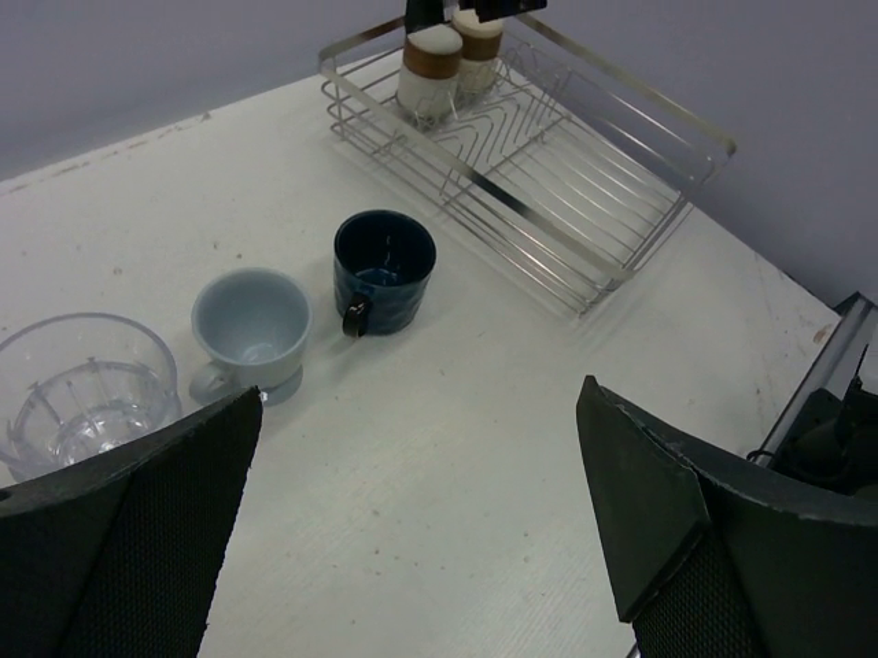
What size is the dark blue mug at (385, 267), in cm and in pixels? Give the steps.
True size ~ 11.3 cm
Edge pixels: (385, 210), (385, 333)
Size in the image = 333 - 210 = 123 px
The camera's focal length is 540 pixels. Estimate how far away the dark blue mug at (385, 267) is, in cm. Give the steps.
Distance = focal length * true size / size in the image = 540 * 11.3 / 123 = 49.6 cm
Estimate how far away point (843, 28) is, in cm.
56.3
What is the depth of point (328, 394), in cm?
47.0
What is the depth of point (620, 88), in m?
0.763
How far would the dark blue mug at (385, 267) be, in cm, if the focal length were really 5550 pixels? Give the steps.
Distance = focal length * true size / size in the image = 5550 * 11.3 / 123 = 509.9 cm
